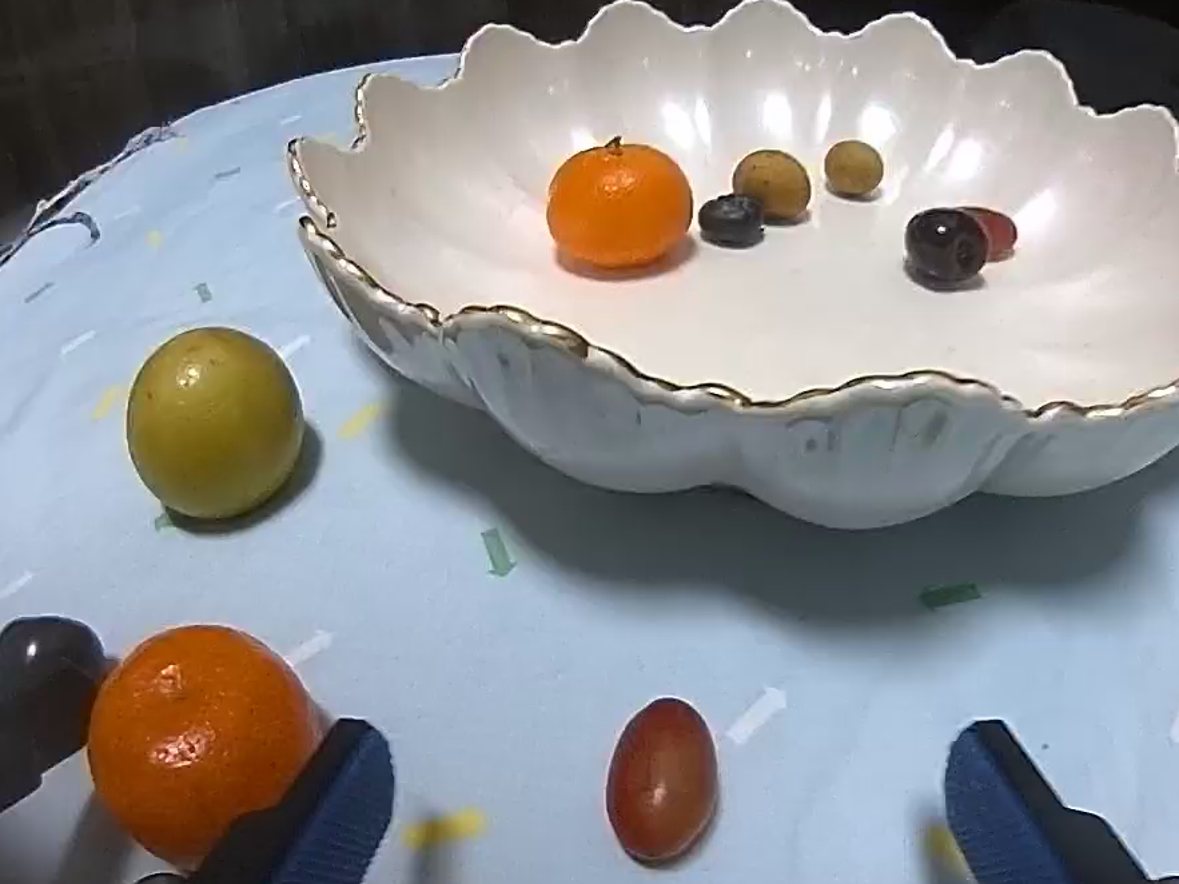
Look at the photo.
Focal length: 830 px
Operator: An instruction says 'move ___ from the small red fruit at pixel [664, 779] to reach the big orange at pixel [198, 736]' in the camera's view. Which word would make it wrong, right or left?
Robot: right
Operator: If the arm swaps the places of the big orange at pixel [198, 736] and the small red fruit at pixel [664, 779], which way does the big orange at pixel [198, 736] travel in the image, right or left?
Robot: right
